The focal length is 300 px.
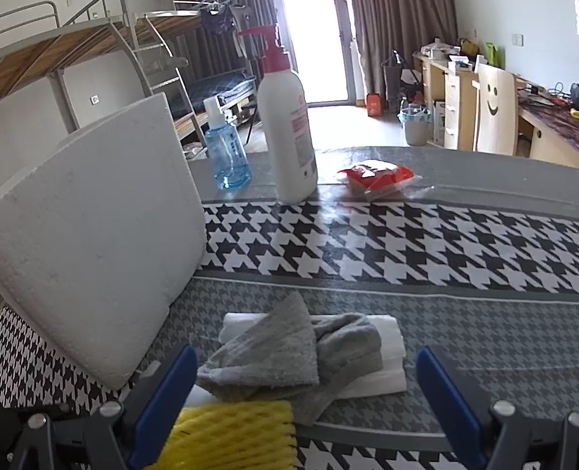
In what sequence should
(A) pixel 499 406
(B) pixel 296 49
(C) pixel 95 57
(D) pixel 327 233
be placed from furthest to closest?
(B) pixel 296 49 > (C) pixel 95 57 > (D) pixel 327 233 > (A) pixel 499 406

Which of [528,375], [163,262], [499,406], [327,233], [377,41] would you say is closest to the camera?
[499,406]

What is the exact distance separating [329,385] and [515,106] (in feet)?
3.04

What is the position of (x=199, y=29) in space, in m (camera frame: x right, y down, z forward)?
(-1.184, -2.690, 3.035)

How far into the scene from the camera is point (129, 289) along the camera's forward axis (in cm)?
18.5

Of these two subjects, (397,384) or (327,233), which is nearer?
(397,384)

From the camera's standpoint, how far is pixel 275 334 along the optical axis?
0.17m

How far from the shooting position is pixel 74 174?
0.450ft

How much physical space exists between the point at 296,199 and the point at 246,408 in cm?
23.2

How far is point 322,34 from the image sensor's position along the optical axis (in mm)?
2999

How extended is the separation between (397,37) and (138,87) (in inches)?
113.55

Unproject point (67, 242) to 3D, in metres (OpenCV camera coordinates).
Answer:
(-0.129, 0.001, 0.137)

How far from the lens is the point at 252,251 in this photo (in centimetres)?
27.3

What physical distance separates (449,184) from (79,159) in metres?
0.35

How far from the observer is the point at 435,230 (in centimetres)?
24.8

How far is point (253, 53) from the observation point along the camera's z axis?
3.03 meters

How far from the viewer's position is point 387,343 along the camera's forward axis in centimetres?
15.9

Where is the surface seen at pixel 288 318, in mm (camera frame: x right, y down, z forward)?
(-1, 50, 173)

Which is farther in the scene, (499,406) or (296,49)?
(296,49)

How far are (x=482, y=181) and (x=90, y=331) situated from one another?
0.41 metres

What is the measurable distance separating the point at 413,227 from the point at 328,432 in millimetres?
194

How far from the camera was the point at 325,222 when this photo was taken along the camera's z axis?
0.29m

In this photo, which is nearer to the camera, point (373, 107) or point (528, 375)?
point (528, 375)
